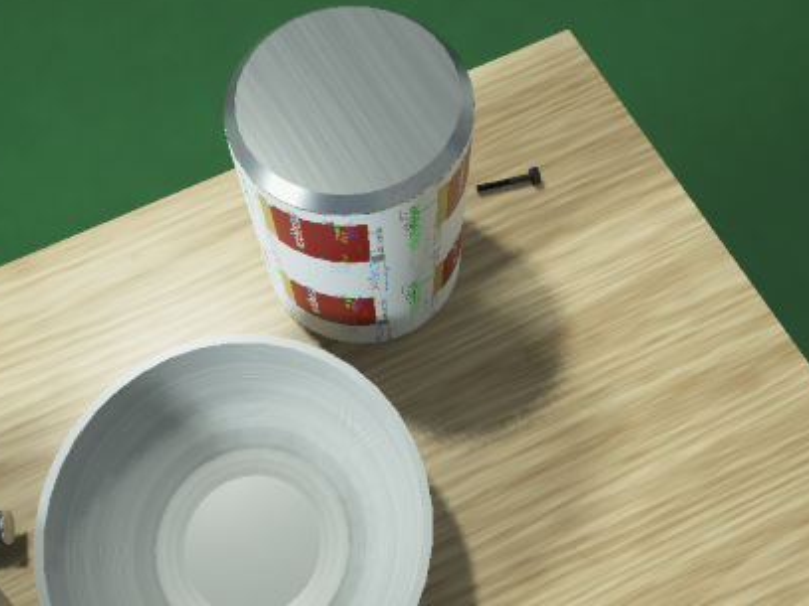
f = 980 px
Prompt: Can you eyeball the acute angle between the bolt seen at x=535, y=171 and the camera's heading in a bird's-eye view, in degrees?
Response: 77°.

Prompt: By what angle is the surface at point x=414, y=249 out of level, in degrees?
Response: 90°.

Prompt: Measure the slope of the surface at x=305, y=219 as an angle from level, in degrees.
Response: 89°.

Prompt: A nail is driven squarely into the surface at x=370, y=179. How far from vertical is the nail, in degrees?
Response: 1°.

